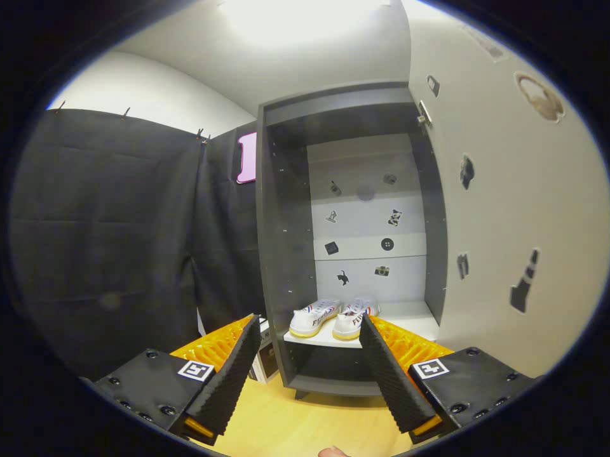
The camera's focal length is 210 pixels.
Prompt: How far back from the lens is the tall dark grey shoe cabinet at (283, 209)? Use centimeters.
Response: 46.7 cm

